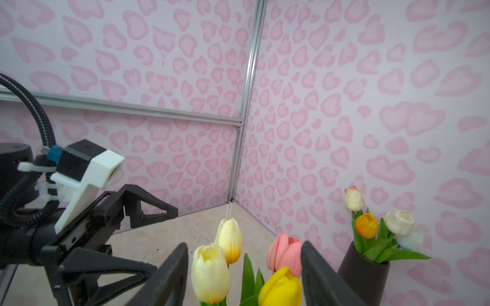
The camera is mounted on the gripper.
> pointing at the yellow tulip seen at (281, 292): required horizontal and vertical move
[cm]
Right: 3.6 centimeters / down: 8.7 centimeters
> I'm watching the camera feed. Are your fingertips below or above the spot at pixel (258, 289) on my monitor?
Above
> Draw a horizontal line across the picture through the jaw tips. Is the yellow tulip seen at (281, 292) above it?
No
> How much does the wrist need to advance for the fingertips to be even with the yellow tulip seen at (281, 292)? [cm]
2.4 centimeters
